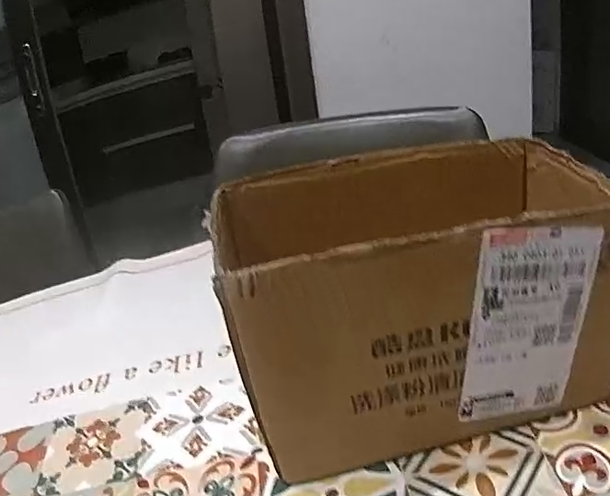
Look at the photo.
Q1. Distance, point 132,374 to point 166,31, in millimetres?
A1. It comes to 3329 millimetres.

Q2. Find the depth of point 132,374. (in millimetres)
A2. The depth is 482 millimetres.

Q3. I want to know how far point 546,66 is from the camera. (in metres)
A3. The depth is 3.365 metres.

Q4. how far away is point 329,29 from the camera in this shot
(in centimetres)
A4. It's roughly 137.9 centimetres from the lens.

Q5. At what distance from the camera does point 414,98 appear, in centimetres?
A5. I'd say 146.0 centimetres.

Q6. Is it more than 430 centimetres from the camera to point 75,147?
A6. No.

